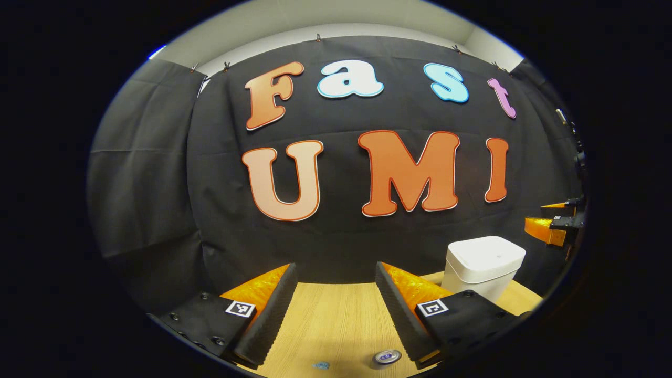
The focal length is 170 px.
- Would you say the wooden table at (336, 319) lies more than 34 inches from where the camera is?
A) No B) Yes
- A) No
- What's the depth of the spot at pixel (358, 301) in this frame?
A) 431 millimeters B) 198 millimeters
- A) 431 millimeters
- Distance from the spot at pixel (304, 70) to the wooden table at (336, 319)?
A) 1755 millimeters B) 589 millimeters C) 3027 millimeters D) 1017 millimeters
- D) 1017 millimeters
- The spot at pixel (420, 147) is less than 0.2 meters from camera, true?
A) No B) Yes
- A) No
